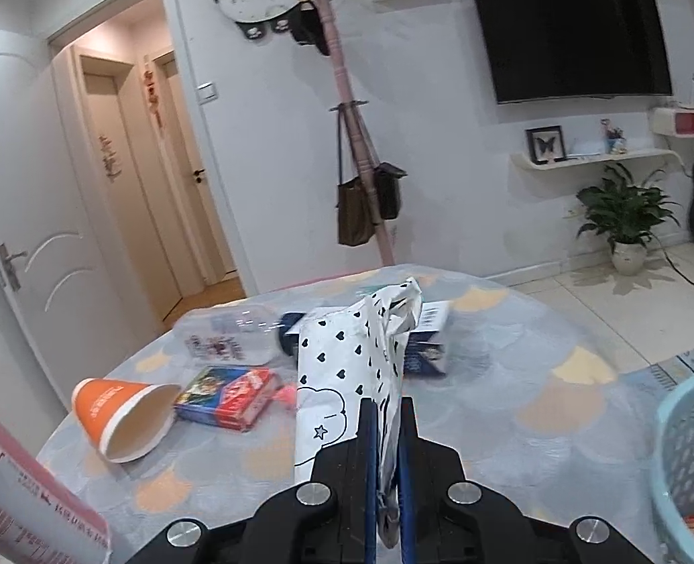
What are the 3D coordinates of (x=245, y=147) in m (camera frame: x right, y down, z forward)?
(-0.457, -0.599, 1.743)

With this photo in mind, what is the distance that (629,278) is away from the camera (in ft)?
5.445

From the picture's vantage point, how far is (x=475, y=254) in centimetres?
189.0

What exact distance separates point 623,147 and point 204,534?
223.9 cm

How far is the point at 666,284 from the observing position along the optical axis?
1523 mm

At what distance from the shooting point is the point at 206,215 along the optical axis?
11.123ft

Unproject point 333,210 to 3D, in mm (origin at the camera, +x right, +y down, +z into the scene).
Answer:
(-62, -320, 1829)

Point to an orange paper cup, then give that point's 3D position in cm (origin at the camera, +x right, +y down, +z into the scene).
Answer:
(126, 418), at (-19.0, 11.1, 30.1)

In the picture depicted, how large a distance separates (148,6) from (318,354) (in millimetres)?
3536

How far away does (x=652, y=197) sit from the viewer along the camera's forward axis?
5.027 feet

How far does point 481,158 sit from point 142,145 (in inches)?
102.47

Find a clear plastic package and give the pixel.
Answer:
(226,334)

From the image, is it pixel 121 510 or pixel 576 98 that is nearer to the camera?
pixel 121 510

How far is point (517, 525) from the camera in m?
0.063

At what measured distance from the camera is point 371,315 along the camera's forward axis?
14.2cm

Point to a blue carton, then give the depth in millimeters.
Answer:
(428,358), 293 millimeters

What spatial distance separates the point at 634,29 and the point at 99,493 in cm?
243.1

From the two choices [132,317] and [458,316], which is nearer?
[458,316]

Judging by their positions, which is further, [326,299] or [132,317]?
[132,317]

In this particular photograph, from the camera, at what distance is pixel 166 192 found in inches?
122.08
